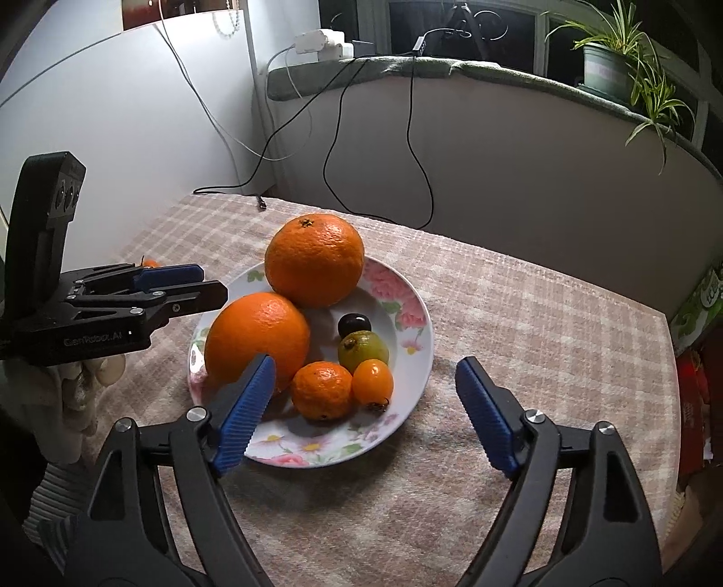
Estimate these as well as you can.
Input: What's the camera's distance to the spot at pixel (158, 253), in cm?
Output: The spot at pixel (158, 253) sits about 32.8 cm away.
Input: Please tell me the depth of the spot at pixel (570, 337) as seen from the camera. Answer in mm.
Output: 196 mm, roughly.
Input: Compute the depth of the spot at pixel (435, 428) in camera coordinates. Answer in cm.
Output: 16.2 cm from the camera.
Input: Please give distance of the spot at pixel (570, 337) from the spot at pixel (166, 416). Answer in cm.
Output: Roughly 35.1 cm.
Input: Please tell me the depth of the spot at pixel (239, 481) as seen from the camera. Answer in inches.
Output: Estimated at 5.4 in.
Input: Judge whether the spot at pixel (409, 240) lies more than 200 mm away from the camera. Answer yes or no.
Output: Yes
